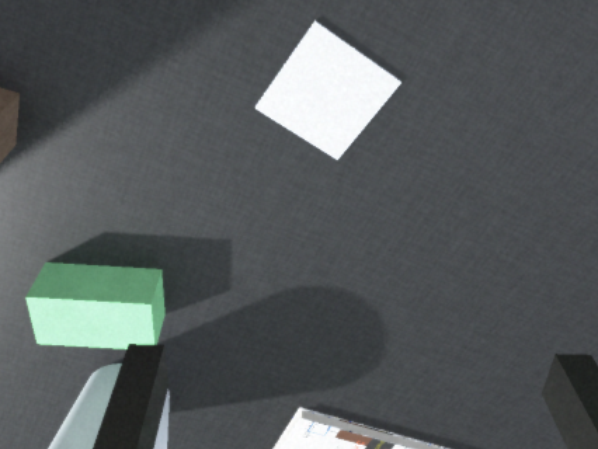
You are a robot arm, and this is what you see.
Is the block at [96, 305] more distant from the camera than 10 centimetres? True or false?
True

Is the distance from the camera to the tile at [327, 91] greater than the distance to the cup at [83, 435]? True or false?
False

